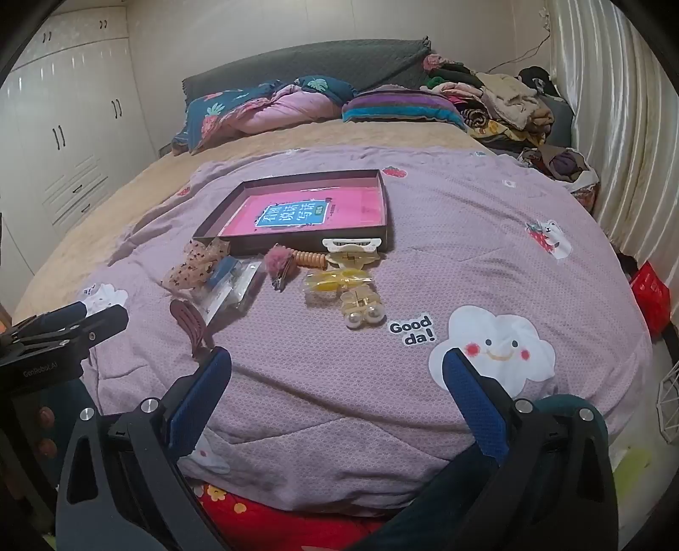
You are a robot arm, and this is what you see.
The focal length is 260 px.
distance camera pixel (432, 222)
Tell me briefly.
The depth is 15 in.
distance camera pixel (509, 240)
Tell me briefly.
The depth is 13 in.
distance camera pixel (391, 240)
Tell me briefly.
The depth is 14 in.
